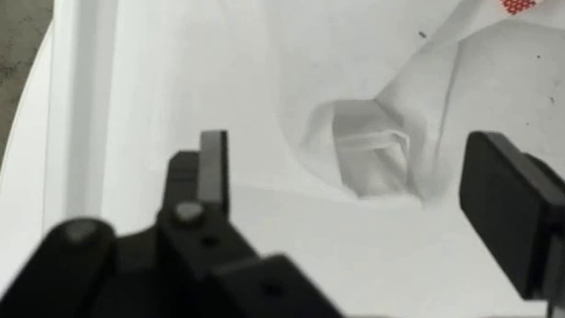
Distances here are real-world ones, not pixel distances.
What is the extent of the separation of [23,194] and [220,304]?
0.307 m

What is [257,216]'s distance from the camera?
1.206 feet

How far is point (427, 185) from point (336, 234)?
0.177ft

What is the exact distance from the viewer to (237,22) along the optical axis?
0.326m

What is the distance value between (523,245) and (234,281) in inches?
3.35

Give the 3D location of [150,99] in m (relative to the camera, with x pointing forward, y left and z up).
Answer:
(0.349, 0.069, 0.031)

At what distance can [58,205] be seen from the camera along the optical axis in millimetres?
344

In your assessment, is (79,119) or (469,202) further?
(79,119)

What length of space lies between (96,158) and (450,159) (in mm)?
185

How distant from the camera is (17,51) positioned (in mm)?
1049

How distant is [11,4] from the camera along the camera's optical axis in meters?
1.021

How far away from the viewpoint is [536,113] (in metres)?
0.339

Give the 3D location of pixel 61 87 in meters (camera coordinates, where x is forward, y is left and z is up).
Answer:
(0.323, 0.109, 0.035)

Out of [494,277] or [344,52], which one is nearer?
[344,52]

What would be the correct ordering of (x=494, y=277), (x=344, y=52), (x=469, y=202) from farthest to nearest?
(x=494, y=277)
(x=344, y=52)
(x=469, y=202)

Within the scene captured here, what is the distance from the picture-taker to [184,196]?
13.3 centimetres

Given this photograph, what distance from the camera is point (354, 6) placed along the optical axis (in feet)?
1.028

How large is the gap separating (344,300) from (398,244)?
0.044 meters

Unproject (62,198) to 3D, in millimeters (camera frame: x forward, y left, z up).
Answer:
(344, 114, -21)

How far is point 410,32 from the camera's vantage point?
31.4 centimetres

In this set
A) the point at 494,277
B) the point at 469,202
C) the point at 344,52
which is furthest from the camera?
the point at 494,277

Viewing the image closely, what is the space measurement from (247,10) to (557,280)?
8.34 inches

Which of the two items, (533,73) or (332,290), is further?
(332,290)
